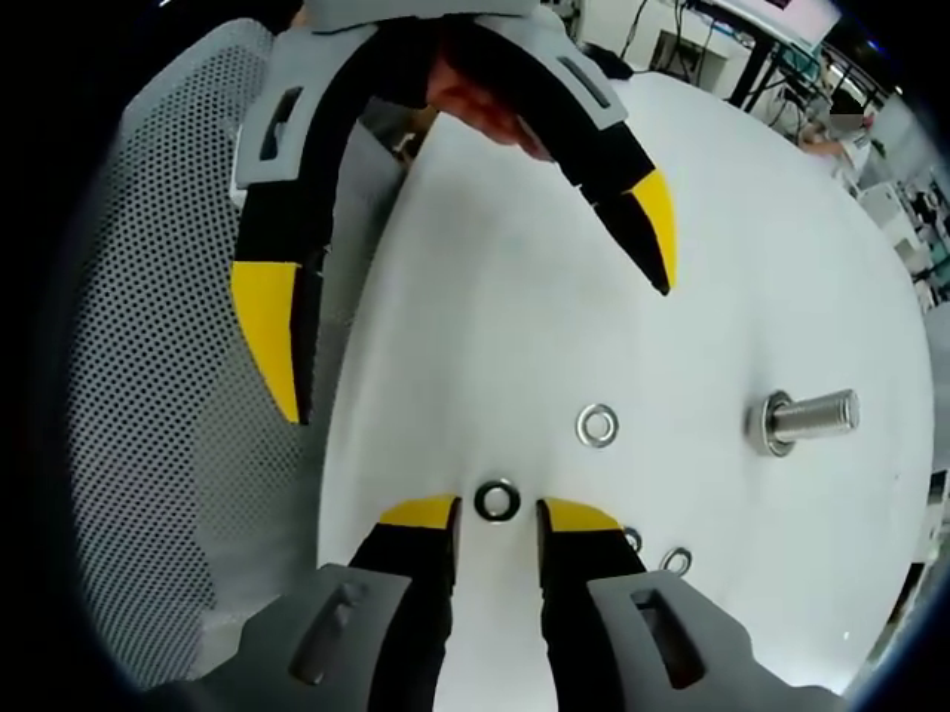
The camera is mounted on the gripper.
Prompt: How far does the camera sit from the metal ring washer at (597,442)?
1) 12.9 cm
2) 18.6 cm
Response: 1

